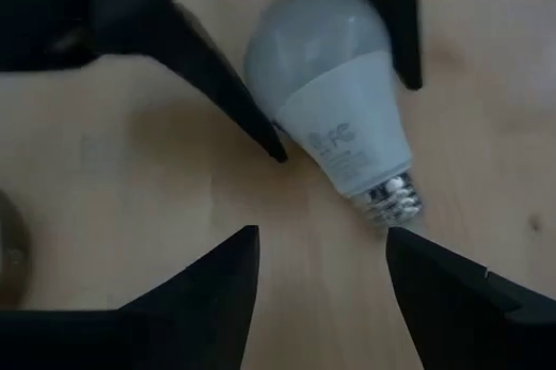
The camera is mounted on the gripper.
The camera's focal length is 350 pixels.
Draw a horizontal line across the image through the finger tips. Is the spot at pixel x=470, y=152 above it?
Yes.
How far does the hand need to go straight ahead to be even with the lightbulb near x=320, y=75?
3.0 cm.
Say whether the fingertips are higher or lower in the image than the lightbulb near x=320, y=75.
Lower.
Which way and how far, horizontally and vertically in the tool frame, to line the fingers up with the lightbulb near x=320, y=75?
Right by 0.1 cm / up by 4.7 cm.
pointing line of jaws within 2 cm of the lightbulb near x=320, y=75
No.
